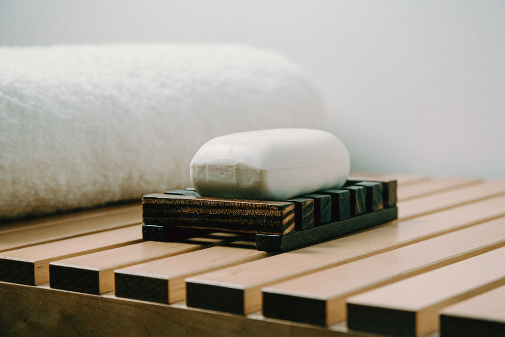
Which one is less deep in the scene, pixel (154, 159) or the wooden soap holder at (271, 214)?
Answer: wooden soap holder at (271, 214)
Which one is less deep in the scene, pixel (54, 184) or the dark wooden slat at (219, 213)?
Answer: dark wooden slat at (219, 213)
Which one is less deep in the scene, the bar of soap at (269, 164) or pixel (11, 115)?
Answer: bar of soap at (269, 164)
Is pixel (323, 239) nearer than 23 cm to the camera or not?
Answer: No
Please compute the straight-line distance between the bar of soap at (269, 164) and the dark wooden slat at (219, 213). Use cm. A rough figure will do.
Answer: 4
